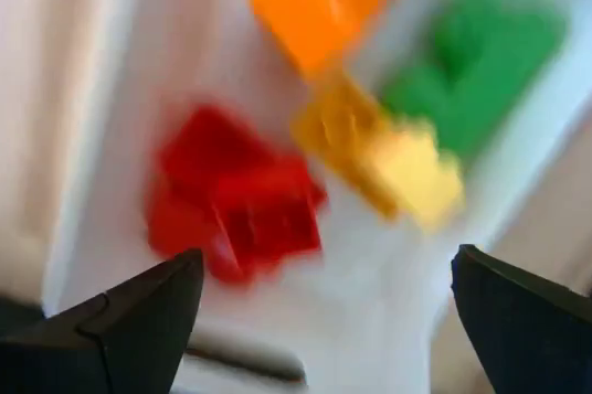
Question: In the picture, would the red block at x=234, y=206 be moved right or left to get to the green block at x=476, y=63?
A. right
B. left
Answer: A

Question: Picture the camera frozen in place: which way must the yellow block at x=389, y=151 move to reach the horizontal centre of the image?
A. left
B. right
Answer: A

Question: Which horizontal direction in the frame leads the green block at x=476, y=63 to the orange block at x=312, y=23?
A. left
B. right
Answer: A

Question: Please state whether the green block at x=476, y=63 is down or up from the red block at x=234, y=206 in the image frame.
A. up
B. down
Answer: A

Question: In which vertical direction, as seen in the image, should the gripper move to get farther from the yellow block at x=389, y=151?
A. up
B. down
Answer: B

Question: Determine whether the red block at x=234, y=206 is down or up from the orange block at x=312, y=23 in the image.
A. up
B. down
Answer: B

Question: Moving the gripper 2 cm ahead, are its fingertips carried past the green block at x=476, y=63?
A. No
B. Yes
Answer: A

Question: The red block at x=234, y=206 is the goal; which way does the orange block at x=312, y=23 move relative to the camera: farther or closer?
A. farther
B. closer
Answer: A

